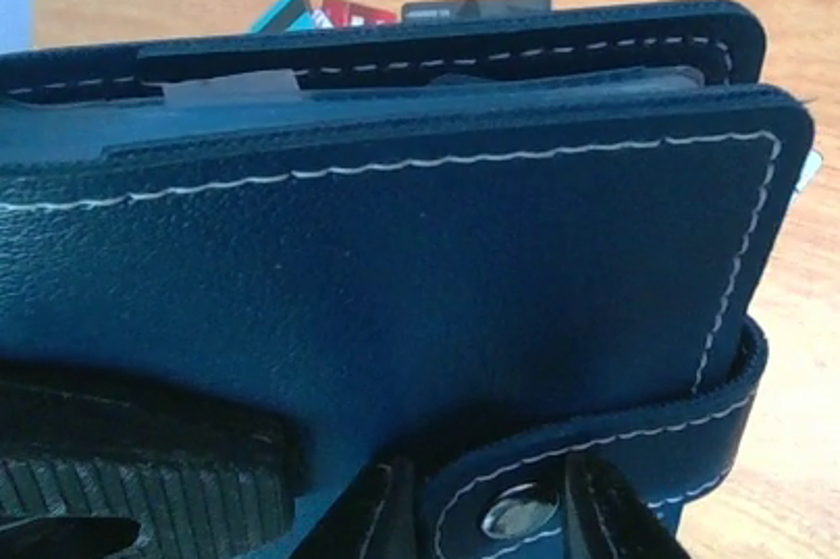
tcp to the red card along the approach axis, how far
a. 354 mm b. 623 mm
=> a.
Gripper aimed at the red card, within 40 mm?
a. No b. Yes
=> a.
